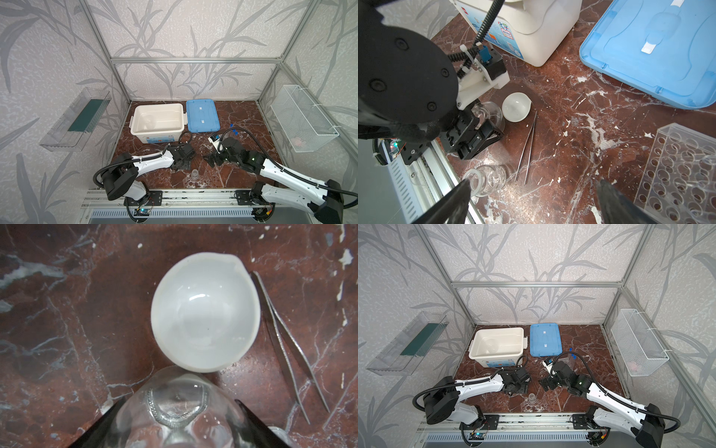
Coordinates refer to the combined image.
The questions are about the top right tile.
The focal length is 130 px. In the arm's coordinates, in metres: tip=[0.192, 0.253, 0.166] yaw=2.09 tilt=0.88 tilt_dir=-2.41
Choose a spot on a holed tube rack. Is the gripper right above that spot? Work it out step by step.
Holed tube rack: pixel (677, 174)
Where the gripper would land: (551, 174)
Offset right in the image ~ 0.192 m
Offset up in the image ~ 0.001 m
Image right, in the arm's axes = (cos(yaw), sin(yaw)) = (cos(2.09), sin(2.09)) = (-0.496, 0.868)
Image up, in the arm's axes = (-sin(yaw), cos(yaw)) = (-0.868, -0.496)
Move = offset right * image right + offset up * image up = 0.192 * (-0.496, 0.868) + 0.001 * (-0.868, -0.496) = (-0.096, 0.166) m
Goal = tip + move = (0.192, 0.253) + (-0.096, 0.166) = (0.096, 0.419) m
Length of the move = sqrt((-0.096)**2 + 0.166**2) = 0.192 m
Lined up (within 0.02 m)? 0.192 >= 0.02, so no
